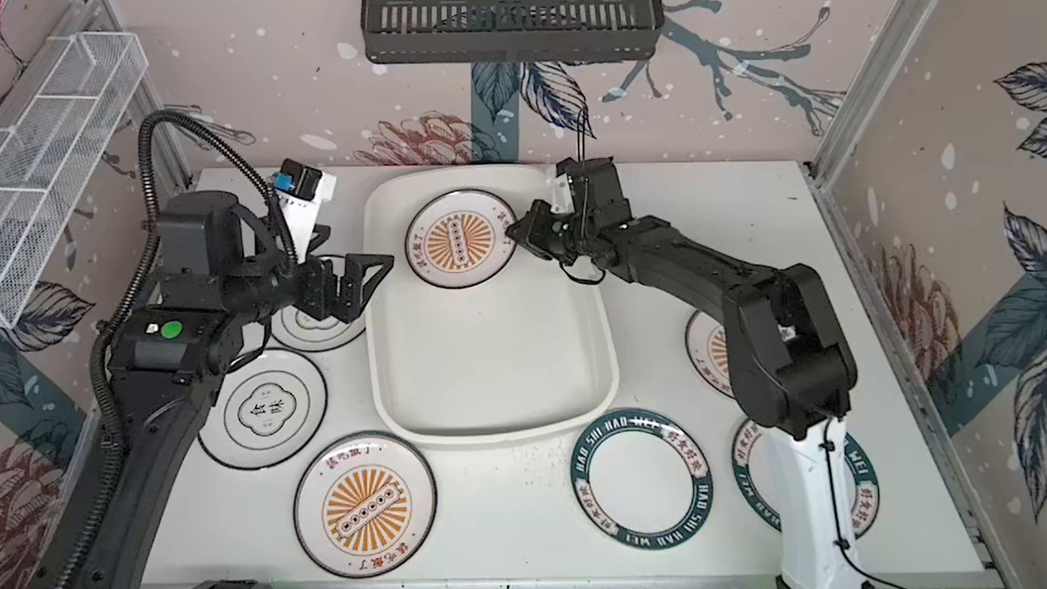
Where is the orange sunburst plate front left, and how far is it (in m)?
(365, 503), 0.857 m
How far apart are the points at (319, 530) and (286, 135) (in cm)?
68.5
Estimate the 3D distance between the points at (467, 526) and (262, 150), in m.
0.75
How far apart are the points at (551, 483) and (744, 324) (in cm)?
40.1
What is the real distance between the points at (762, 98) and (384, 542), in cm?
92.3
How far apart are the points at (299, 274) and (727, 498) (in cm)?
61.5
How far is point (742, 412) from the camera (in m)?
0.63
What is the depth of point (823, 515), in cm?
62.1
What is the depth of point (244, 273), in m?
0.61
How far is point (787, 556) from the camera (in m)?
0.67
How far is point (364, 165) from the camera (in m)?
1.27
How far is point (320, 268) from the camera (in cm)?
63.3
